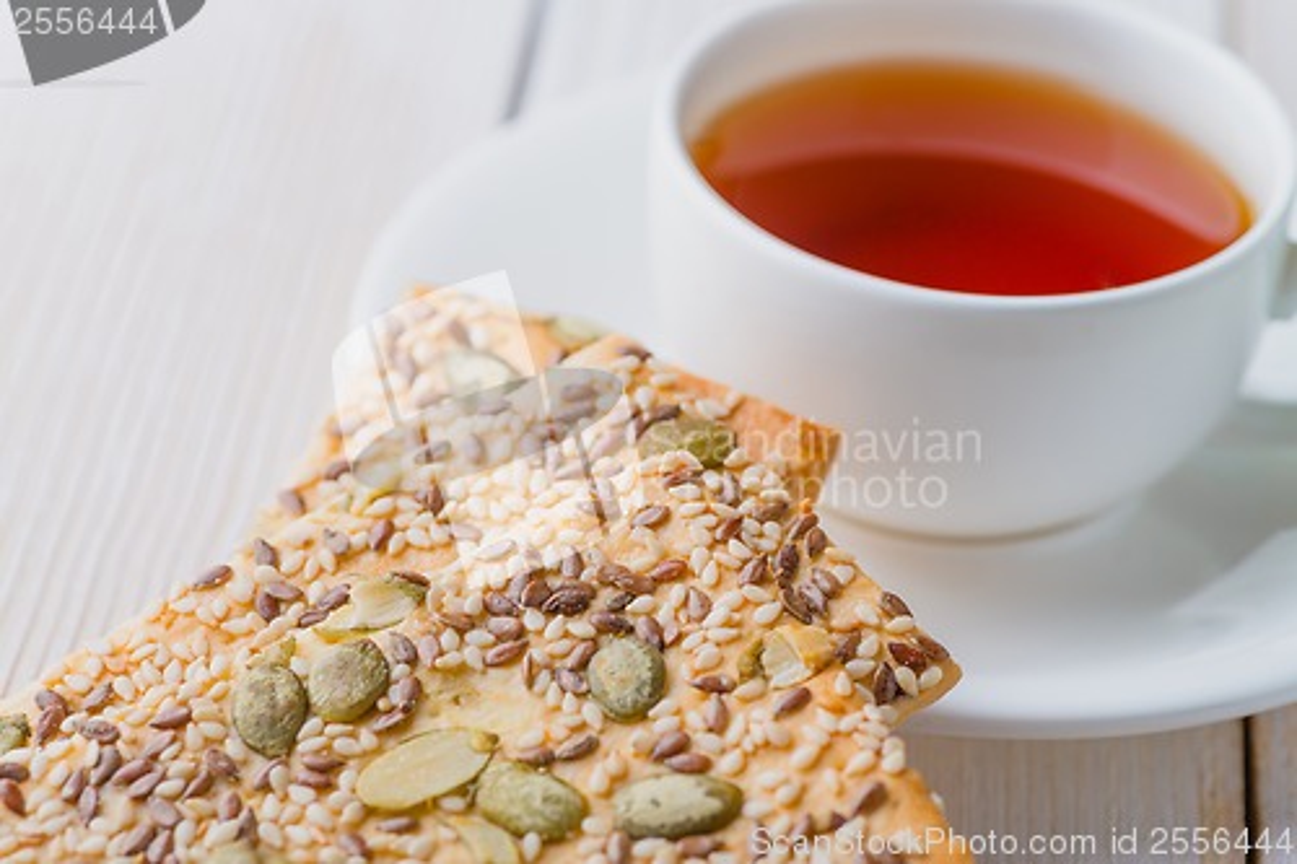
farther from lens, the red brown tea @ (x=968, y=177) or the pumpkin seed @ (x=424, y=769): red brown tea
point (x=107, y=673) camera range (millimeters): 289
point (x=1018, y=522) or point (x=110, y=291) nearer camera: point (x=1018, y=522)
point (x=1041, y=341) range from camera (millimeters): 306
